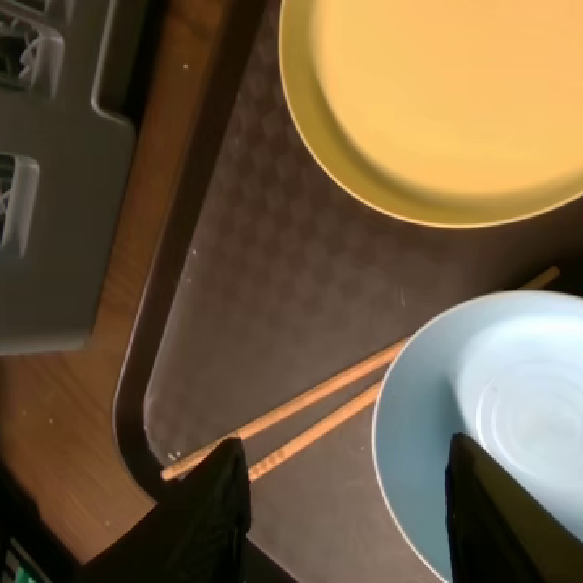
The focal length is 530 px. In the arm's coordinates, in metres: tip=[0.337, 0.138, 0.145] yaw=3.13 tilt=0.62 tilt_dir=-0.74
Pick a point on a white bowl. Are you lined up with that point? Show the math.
White bowl: at (530, 371)
Going straight down, the gripper lands at: (502, 362)
Offset right in the picture ≈ 0.011 m
Offset up in the picture ≈ -0.003 m
Picture right, in the arm's axes = (cos(yaw), sin(yaw)) = (cos(3.13), sin(3.13)) = (-1.000, 0.012)
Picture up, in the arm's axes = (-sin(yaw), cos(yaw)) = (-0.012, -1.000)
Move = offset right * picture right + offset up * picture up = 0.011 * (-1.000, 0.012) + (-0.003) * (-0.012, -1.000) = (-0.011, 0.003) m
Goal = tip + move = (0.337, 0.138) + (-0.011, 0.003) = (0.326, 0.141) m
Length of the move = sqrt((-0.011)^2 + 0.003^2) = 0.011 m
Lined up (within 0.02 m)? 0.011 < 0.02, so yes
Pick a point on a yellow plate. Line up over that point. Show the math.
Yellow plate: at (476, 106)
Going straight down, the gripper lands at: (502, 362)
Offset right in the picture ≈ -0.013 m
Offset up in the picture ≈ 0.111 m
Picture right, in the arm's axes = (cos(yaw), sin(yaw)) = (cos(3.13), sin(3.13)) = (-1.000, 0.012)
Picture up, in the arm's axes = (-sin(yaw), cos(yaw)) = (-0.012, -1.000)
Move = offset right * picture right + offset up * picture up = -0.013 * (-1.000, 0.012) + 0.111 * (-0.012, -1.000) = (0.012, -0.111) m
Goal = tip + move = (0.337, 0.138) + (0.012, -0.111) = (0.349, 0.027) m
Length of the move = sqrt(0.012^2 + (-0.111)^2) = 0.112 m
Already lined up (within 0.02 m)? 0.112 >= 0.02, so no
